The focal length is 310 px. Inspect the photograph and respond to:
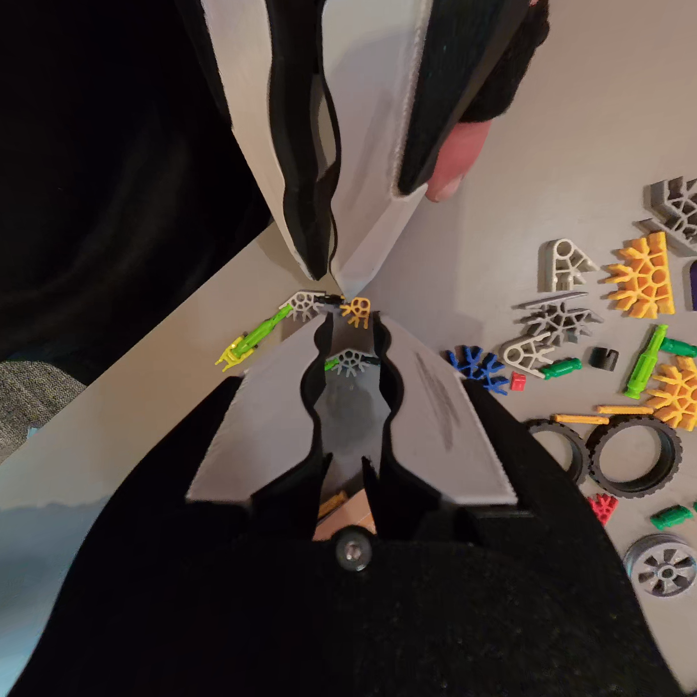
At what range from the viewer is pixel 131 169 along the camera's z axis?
0.474 feet

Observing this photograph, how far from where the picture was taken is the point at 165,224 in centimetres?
15.9

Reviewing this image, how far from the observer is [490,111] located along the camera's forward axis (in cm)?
8.4

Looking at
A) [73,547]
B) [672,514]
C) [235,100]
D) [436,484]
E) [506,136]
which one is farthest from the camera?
[73,547]

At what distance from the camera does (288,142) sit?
0.10 meters

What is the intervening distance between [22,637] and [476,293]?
34.2 centimetres

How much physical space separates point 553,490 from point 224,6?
136 millimetres

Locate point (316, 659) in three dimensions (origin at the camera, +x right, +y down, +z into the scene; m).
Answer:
(-0.004, 0.040, 0.040)

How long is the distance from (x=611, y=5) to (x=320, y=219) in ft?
0.48

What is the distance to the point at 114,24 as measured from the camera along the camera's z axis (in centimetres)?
12.3

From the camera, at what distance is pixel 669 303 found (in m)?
0.14

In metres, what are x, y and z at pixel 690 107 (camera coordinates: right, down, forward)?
(0.146, -0.102, 0.130)

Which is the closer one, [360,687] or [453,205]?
[360,687]

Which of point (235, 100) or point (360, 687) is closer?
point (360, 687)

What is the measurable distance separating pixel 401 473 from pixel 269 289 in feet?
0.38

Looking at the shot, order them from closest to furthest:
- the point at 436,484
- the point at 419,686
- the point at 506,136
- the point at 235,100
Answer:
the point at 419,686 < the point at 436,484 < the point at 235,100 < the point at 506,136

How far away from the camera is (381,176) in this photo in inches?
3.20

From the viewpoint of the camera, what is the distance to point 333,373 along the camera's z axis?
162 millimetres

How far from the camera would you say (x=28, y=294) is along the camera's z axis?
14.6 cm

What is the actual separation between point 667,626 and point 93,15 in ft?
1.32

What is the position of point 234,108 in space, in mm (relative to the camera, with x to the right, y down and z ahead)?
(-35, -74, 98)

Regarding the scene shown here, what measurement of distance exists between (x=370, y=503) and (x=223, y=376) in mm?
102

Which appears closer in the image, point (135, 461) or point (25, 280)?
point (25, 280)
